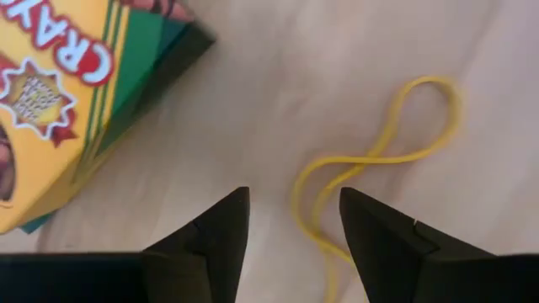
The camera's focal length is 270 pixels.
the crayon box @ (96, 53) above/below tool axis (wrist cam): up 2.2 inches
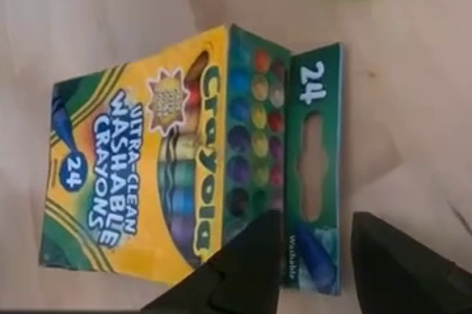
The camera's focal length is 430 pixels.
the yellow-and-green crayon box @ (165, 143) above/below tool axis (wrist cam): up 0.7 inches
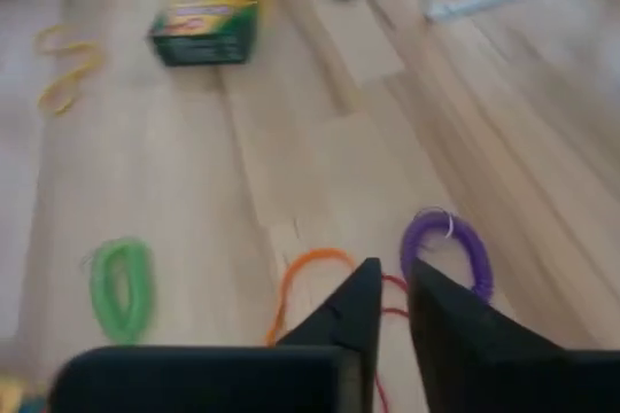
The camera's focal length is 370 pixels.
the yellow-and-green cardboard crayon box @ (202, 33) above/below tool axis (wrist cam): up 3.2 inches
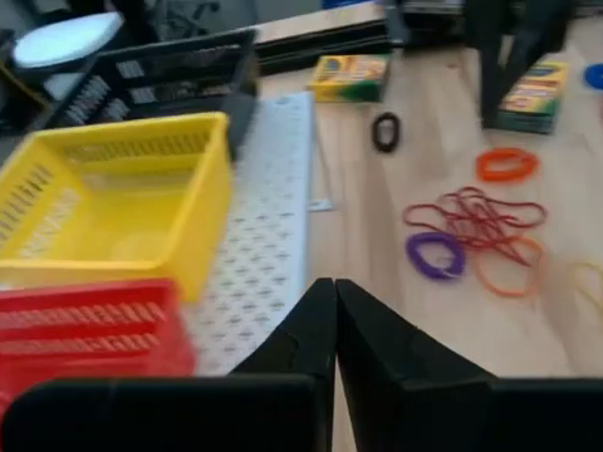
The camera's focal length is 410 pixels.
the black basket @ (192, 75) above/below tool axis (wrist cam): up 2.4 inches
